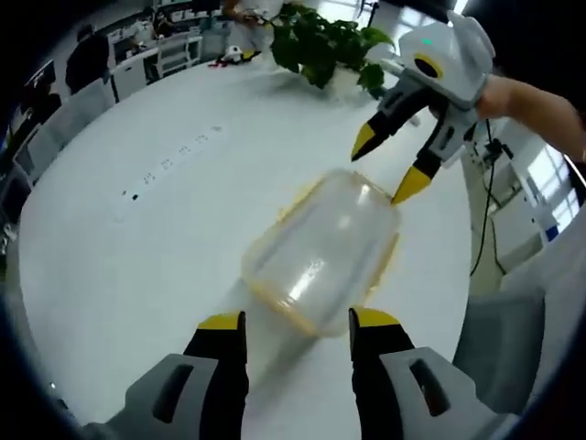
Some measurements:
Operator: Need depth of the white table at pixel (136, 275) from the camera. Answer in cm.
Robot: 18.0 cm
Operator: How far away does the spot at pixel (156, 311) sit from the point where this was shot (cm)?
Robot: 16.7 cm
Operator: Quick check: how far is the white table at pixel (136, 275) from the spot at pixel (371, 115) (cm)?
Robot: 66.1 cm
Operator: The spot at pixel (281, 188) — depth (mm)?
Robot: 289 mm
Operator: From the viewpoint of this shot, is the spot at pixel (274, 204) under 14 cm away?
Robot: No
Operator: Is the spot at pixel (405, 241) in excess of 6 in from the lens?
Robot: Yes
